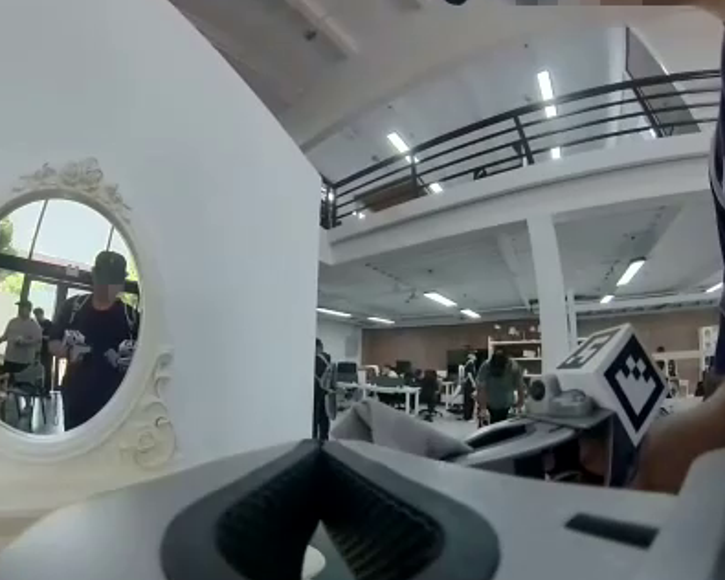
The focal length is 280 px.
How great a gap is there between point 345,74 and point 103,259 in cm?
510.5

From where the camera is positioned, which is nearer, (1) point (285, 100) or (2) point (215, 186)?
(2) point (215, 186)

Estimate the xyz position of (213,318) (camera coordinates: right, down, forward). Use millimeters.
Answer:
(-429, 80, 724)

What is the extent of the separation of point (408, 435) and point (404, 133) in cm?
564.2

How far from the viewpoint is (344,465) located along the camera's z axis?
0.276ft

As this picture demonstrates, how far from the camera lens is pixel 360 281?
185.28 inches

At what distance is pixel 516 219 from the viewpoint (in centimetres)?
238.9

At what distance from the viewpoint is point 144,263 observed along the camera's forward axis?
22.34 inches

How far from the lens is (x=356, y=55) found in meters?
3.951

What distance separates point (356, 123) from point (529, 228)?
12.501 feet

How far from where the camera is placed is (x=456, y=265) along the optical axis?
4.105 meters

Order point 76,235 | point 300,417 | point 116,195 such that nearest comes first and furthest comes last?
point 76,235
point 116,195
point 300,417

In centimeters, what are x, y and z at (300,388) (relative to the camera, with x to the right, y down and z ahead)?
(-23.2, 37.5, 99.0)

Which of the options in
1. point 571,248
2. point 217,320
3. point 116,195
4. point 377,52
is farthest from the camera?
point 377,52

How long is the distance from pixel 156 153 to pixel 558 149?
3.596 metres

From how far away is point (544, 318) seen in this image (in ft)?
6.848

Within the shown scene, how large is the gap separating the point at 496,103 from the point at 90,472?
5.939 metres

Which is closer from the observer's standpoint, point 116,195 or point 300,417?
point 116,195

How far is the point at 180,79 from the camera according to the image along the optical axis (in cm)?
67.9

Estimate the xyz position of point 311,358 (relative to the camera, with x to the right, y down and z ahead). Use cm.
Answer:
(-20.1, 27.4, 106.1)

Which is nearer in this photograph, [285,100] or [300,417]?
[300,417]

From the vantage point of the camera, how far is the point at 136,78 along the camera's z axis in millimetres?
549

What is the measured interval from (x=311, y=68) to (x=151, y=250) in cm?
497.7
